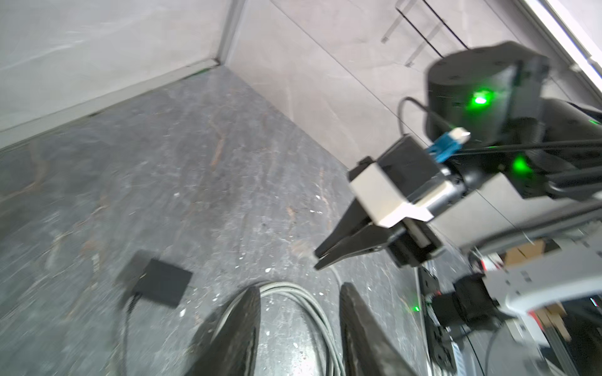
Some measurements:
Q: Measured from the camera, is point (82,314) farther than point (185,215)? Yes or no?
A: no
